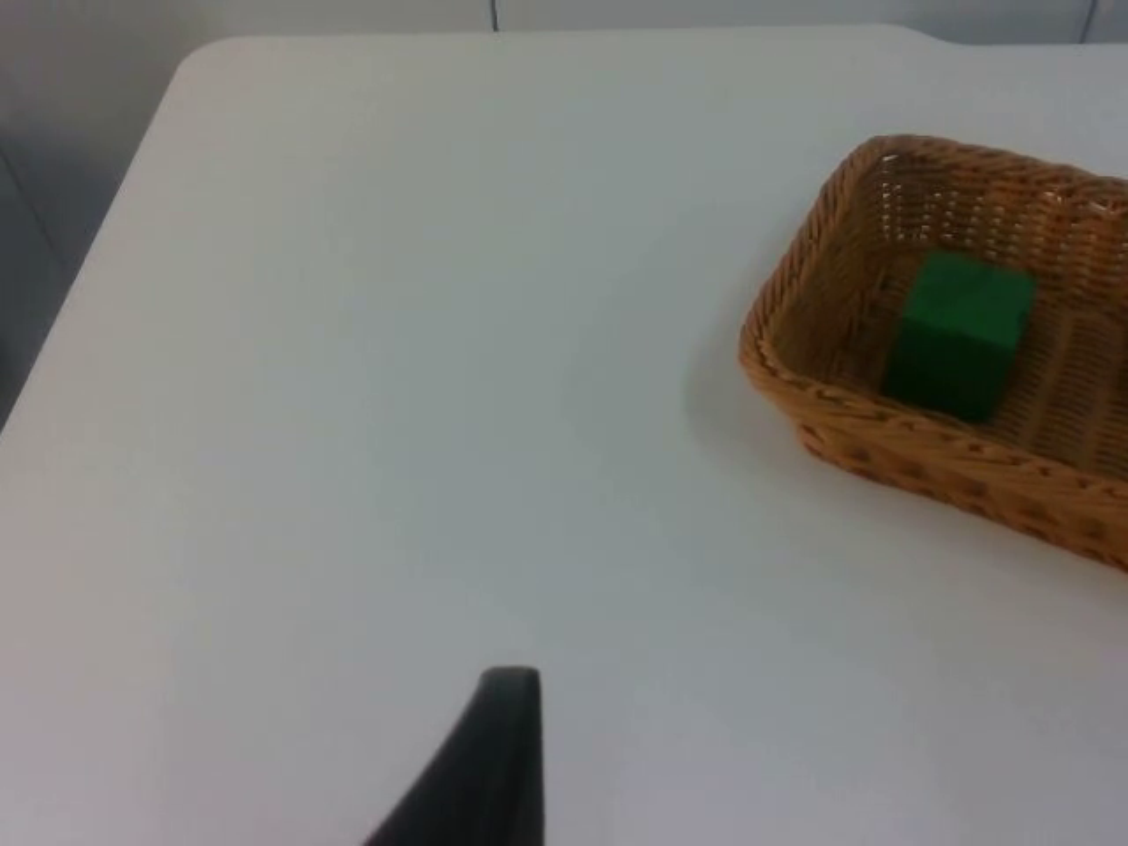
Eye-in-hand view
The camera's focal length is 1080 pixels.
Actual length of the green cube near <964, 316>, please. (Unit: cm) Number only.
6.8
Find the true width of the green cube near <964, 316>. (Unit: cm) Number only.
4.7
